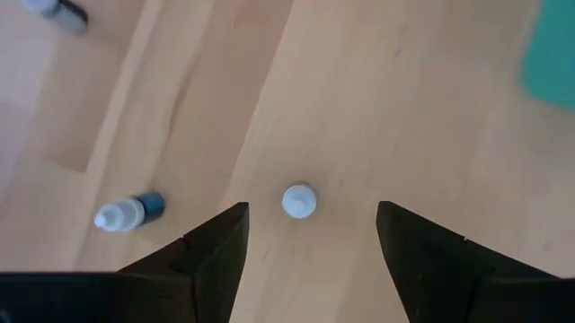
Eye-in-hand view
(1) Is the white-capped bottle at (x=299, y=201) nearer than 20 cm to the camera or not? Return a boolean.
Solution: True
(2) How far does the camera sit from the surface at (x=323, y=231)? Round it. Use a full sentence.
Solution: The z-distance from the camera to the surface at (x=323, y=231) is 18 cm.
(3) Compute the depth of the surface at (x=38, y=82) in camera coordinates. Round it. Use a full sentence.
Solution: Relative to the camera, the surface at (x=38, y=82) sits at a depth of 19 cm.
